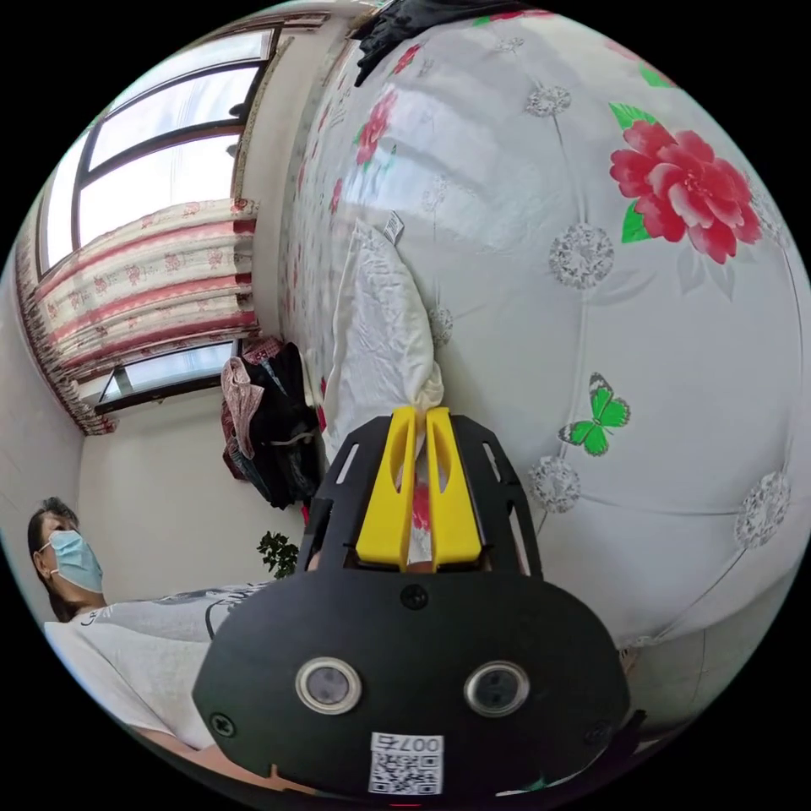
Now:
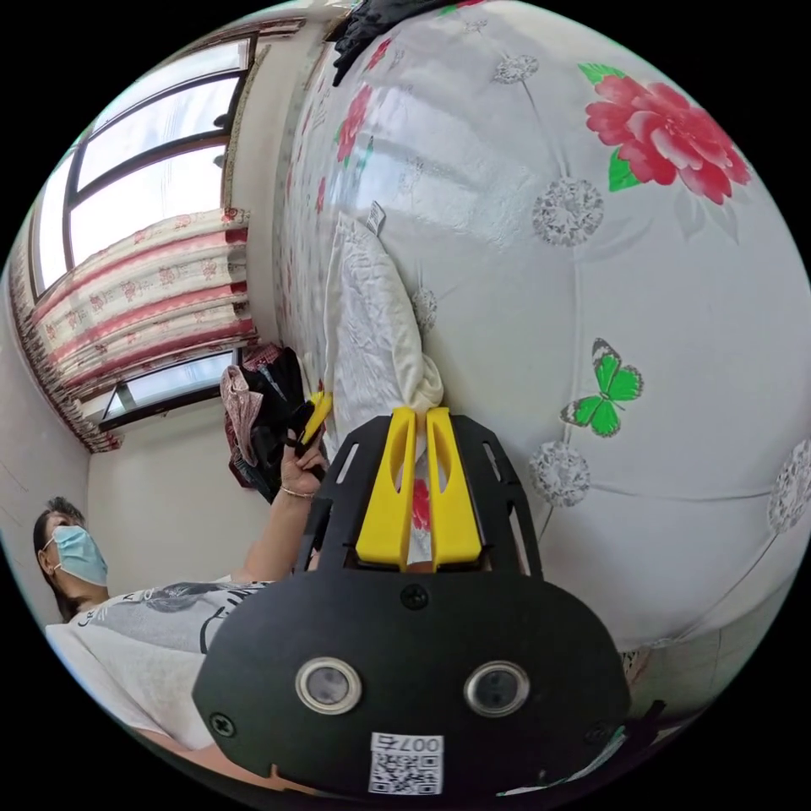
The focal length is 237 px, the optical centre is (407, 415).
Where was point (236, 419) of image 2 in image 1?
[236, 411]
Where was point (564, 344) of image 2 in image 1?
[566, 374]
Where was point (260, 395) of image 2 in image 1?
[261, 389]
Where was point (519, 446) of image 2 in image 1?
[520, 457]
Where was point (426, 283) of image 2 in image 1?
[443, 301]
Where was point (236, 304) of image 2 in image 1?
[239, 295]
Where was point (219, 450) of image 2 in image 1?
[213, 440]
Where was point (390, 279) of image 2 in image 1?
[408, 287]
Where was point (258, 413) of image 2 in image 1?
[258, 406]
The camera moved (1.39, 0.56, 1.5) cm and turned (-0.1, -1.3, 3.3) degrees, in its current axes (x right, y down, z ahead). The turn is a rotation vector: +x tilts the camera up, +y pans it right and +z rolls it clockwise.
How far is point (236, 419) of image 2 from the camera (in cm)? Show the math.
Match in image 1: (236, 411)
Lens distortion: too large to triangulate
Depth ~ 72.2 cm
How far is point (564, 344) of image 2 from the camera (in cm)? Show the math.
Match in image 1: (566, 374)
Lens distortion: too large to triangulate
Depth ~ 9.0 cm
